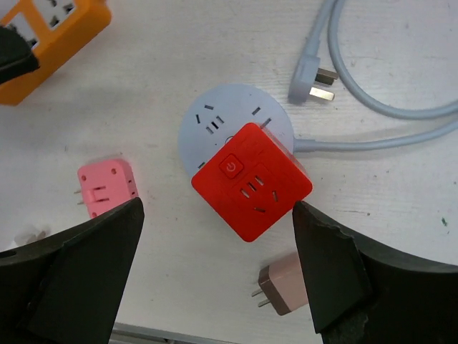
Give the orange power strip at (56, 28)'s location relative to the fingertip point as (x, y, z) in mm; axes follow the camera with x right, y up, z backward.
(-151, 151, -103)
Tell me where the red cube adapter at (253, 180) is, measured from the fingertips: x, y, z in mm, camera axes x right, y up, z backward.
(22, 14, -29)
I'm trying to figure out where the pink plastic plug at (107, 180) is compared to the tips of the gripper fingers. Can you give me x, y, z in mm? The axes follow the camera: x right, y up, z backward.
(-117, 12, -133)
